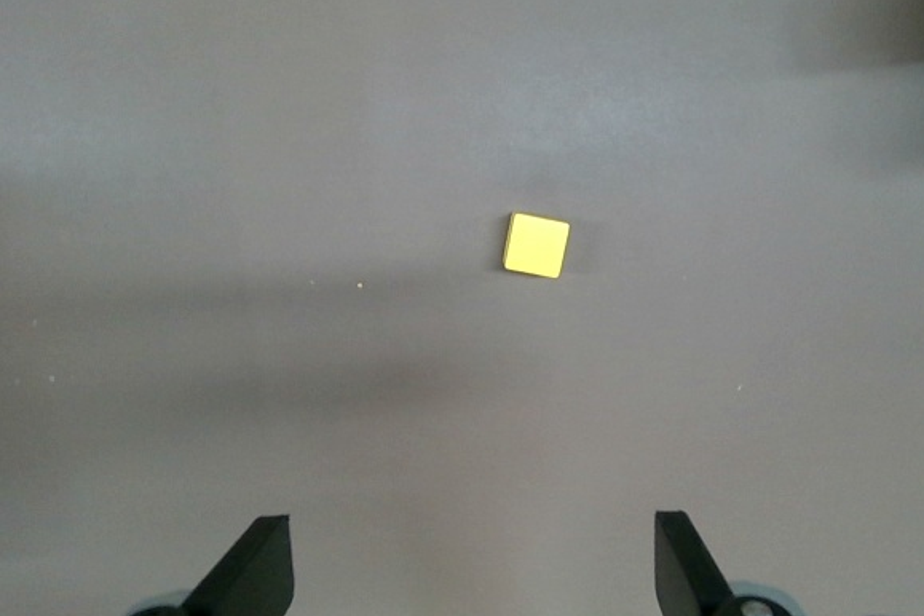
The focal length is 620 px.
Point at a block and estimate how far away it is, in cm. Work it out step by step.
Pixel: (535, 246)
Opposite edges: (505, 240), (566, 252)
Size in the image = √((566 - 505)² + (252 - 240)²) = 62 px
Physical size ≈ 5.6 cm
Depth = focal length × physical size / size in the image = 620 × 5.6 / 62 = 56.0 cm
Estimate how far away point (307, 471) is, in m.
0.620
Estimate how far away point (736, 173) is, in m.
0.576
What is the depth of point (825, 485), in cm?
64.4
